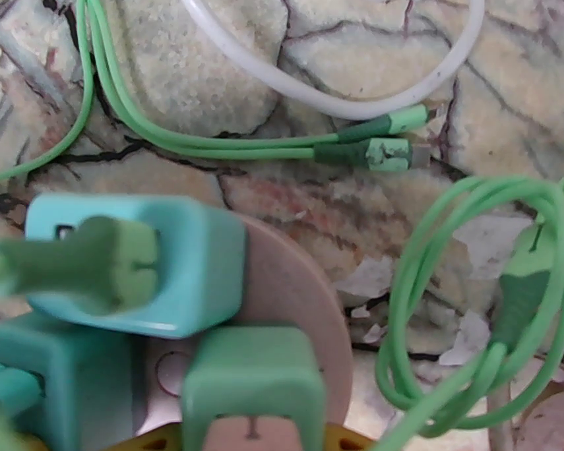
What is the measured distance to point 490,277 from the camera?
0.14 meters

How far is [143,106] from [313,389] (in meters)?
0.12

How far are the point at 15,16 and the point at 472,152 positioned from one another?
206 mm

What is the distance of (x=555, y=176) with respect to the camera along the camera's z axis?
144 mm

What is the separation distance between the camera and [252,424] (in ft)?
0.21

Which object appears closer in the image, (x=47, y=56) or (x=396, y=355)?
(x=396, y=355)

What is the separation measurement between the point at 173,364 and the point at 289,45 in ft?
0.38

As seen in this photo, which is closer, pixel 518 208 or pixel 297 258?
pixel 297 258

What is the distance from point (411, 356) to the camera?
0.479ft

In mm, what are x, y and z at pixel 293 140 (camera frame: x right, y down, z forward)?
(4, -28, 147)

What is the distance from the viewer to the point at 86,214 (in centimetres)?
7.6

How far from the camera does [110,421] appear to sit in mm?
93

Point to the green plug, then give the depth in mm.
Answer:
(252, 380), 69 mm

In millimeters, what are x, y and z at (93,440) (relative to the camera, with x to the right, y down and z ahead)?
(-42, 50, 85)

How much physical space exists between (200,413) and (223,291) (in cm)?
2.9

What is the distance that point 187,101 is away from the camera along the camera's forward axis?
15.4 centimetres

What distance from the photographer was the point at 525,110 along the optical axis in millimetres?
145

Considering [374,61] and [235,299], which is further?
[374,61]
